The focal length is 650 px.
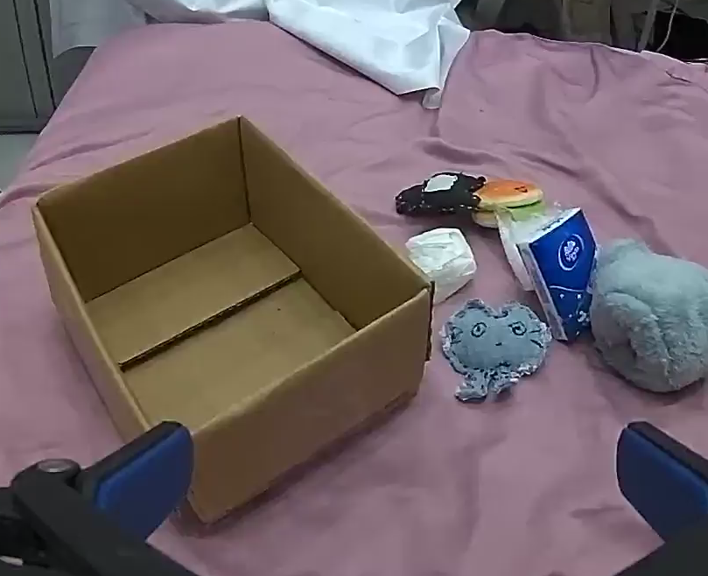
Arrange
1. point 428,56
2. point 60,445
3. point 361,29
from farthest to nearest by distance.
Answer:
point 361,29 → point 428,56 → point 60,445

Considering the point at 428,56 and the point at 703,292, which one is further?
the point at 428,56

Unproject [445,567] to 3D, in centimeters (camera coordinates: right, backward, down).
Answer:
(4.4, -30.6, 14.1)

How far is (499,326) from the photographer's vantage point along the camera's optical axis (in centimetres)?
38.8

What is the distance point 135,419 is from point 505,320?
0.23 metres

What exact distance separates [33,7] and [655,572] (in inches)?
57.62

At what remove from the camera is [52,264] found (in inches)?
13.54

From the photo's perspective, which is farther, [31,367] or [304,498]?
[31,367]

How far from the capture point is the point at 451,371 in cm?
39.1

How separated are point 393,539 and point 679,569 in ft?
0.92

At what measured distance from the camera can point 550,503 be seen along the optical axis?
320mm

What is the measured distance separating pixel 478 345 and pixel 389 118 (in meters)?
0.28

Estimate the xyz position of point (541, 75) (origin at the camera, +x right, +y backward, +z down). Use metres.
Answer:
(0.195, -0.642, -0.224)

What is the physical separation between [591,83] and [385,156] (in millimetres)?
274

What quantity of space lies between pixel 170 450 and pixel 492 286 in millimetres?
343

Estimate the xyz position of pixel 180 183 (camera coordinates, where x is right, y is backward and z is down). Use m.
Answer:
(-0.117, -0.423, -0.069)

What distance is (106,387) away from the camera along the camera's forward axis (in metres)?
0.33

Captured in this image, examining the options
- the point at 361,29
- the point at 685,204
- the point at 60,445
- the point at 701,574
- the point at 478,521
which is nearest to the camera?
the point at 701,574

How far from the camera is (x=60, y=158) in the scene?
53.6 cm

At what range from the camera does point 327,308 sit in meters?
0.43

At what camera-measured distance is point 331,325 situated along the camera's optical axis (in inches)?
16.38

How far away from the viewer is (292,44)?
679 mm

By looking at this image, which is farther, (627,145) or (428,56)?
(428,56)
